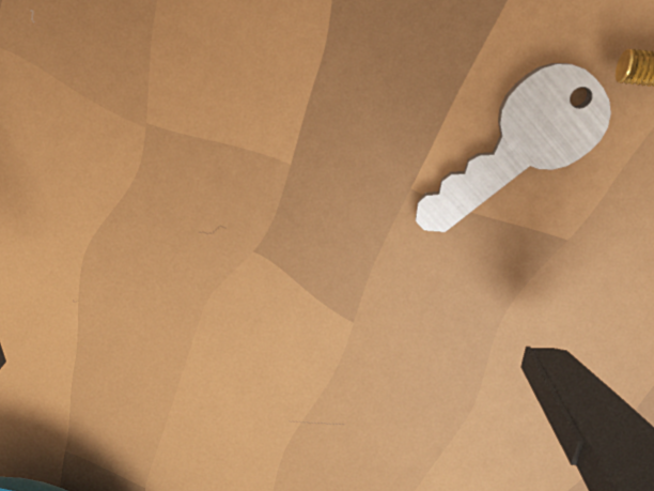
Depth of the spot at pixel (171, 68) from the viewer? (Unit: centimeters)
10.8 centimeters
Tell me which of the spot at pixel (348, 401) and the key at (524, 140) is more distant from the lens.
the spot at pixel (348, 401)
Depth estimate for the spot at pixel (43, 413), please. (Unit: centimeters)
15.3 centimeters
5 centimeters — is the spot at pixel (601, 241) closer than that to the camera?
nope
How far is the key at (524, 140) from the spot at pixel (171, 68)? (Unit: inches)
2.9 inches
